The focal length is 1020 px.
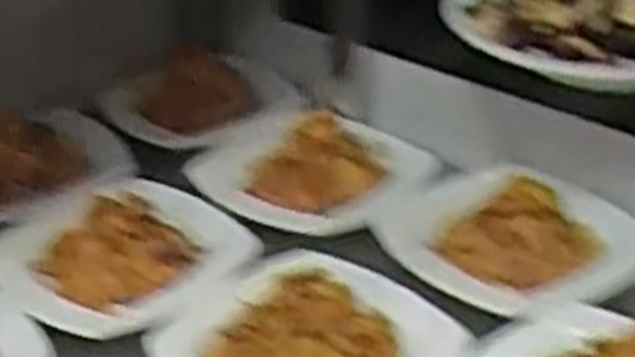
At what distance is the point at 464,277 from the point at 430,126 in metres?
0.280

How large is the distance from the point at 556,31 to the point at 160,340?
14.67 inches

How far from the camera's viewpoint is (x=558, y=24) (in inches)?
30.77

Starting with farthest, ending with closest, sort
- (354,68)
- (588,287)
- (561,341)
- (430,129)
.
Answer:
1. (430,129)
2. (354,68)
3. (588,287)
4. (561,341)

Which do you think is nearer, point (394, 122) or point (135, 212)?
point (135, 212)

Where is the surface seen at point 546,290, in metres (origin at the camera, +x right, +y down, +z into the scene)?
(0.180, 0.089, 0.813)

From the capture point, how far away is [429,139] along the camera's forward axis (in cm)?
109.0

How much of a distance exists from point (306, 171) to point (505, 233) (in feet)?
0.731

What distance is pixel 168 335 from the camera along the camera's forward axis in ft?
2.471

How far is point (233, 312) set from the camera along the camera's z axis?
29.95 inches

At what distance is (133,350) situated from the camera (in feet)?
2.401

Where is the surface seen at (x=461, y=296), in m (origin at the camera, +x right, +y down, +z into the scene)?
(0.115, 0.094, 0.818)

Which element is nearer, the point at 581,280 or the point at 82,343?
the point at 82,343

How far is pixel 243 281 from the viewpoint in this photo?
0.802 meters

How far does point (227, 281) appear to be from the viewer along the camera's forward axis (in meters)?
0.812

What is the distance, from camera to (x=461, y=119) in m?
1.092

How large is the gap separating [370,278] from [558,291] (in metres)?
0.147

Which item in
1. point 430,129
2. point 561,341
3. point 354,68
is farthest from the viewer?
point 430,129

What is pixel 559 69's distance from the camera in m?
0.781

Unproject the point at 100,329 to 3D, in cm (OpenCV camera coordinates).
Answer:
(-16.5, 11.5, 76.0)

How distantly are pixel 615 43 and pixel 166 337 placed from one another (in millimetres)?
397

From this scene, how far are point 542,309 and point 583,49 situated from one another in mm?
192

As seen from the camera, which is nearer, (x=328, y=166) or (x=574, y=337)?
(x=574, y=337)
